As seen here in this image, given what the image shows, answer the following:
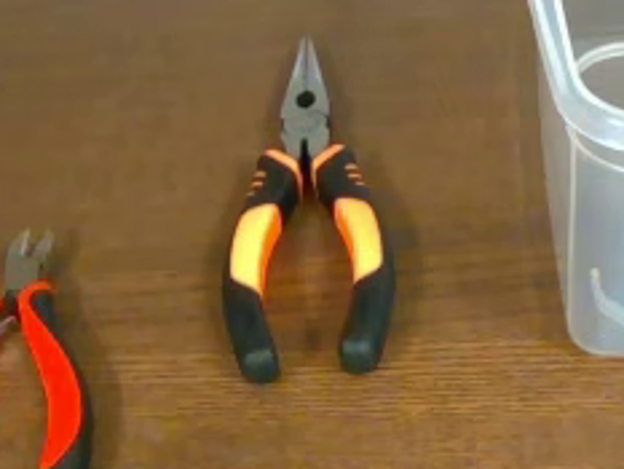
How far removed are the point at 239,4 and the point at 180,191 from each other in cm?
12.5

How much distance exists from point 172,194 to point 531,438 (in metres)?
0.161

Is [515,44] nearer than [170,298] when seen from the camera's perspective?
No

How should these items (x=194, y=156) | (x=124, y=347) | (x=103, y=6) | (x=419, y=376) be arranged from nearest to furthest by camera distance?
(x=419, y=376) < (x=124, y=347) < (x=194, y=156) < (x=103, y=6)

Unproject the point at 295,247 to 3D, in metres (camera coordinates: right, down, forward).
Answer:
(-0.005, 0.005, 0.300)

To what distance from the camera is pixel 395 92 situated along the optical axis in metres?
0.350

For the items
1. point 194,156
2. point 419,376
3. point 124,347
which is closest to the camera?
point 419,376

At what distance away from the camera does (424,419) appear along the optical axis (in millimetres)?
247

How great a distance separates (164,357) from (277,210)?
0.198 feet

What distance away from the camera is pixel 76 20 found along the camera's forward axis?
1.380 ft

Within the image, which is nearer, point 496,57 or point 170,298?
point 170,298

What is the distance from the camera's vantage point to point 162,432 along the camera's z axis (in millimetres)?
257

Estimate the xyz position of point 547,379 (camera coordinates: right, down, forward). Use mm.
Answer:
(69, 42, 251)

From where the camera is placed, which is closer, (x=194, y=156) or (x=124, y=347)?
(x=124, y=347)

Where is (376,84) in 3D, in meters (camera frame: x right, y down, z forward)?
(0.027, -0.061, 0.356)

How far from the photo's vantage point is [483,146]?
322mm

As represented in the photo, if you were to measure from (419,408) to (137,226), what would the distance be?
0.417 feet

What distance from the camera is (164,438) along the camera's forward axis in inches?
10.06

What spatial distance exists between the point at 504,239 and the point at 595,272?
0.064 m

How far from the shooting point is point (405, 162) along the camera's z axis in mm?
322

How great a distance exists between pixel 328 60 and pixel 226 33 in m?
0.053

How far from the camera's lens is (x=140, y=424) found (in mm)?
260

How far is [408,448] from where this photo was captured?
24.2 centimetres
